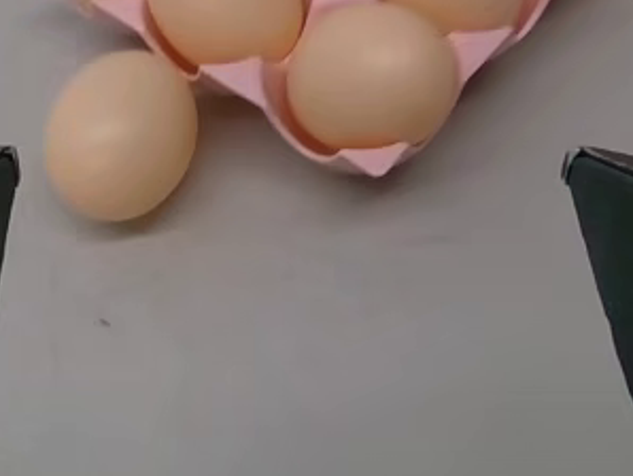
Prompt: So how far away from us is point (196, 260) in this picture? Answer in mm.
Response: I'd say 199 mm.

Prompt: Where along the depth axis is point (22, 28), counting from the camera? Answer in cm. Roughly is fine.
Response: Somewhere near 26 cm.

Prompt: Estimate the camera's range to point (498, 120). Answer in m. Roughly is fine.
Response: Point (498, 120) sits about 0.22 m away.

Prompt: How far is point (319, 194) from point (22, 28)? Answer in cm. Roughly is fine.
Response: About 12 cm.

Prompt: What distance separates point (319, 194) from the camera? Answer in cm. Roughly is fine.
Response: About 21 cm from the camera.

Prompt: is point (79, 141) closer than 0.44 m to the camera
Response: yes

